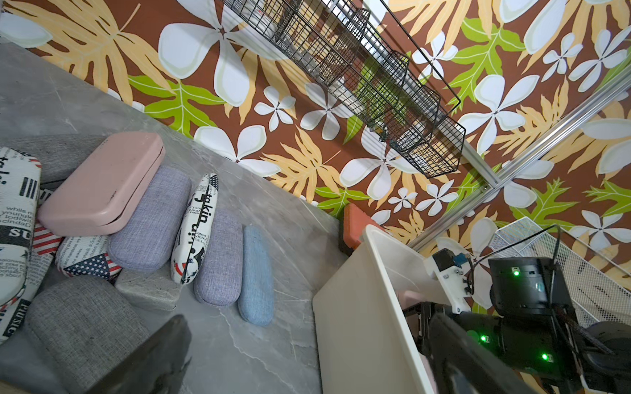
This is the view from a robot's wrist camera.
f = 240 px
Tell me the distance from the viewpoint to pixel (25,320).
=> About 7.9in.
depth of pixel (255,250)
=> About 16.0in.
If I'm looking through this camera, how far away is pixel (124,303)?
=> About 9.5in.
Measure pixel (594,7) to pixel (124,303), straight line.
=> About 39.7in.
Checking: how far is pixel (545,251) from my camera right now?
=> About 26.3in.
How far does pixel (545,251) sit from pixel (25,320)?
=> About 38.4in.
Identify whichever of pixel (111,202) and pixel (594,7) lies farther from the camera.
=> Pixel (594,7).
